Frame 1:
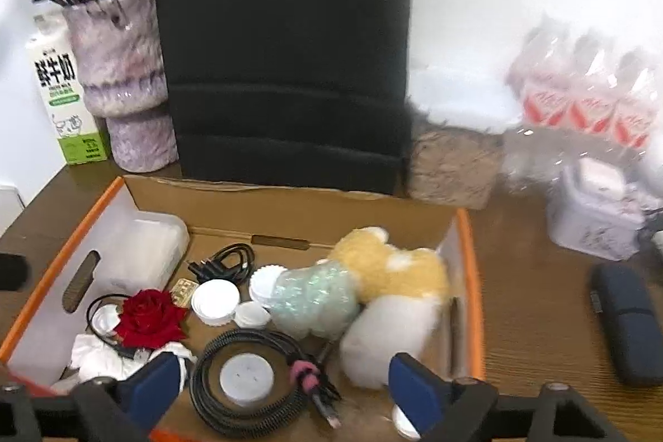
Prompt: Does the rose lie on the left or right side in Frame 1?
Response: left

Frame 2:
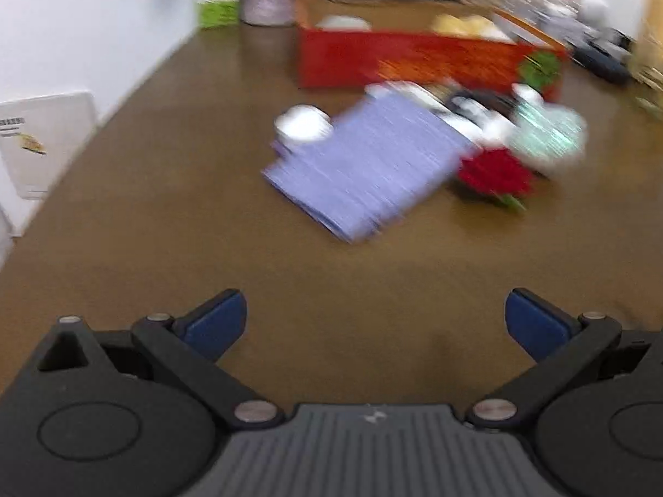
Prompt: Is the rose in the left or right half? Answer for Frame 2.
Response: right

